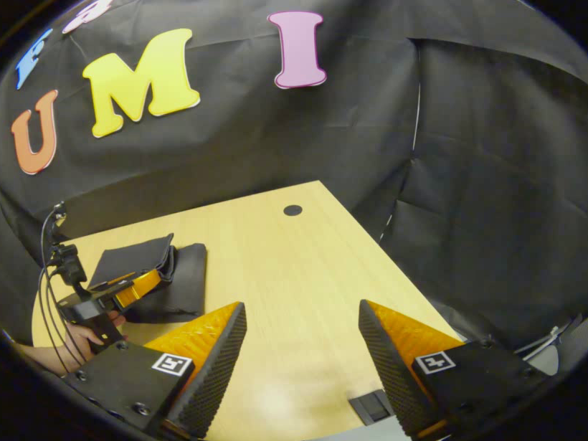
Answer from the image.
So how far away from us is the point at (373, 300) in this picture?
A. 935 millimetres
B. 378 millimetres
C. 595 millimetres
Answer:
B
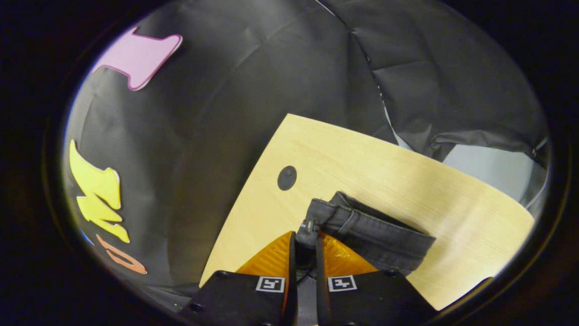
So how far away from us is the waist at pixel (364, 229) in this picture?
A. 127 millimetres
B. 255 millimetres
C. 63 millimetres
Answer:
A
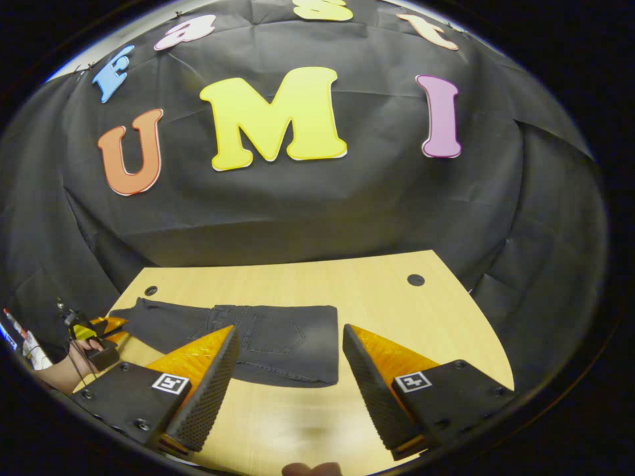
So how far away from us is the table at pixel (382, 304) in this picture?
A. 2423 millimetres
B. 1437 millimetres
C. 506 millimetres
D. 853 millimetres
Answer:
C
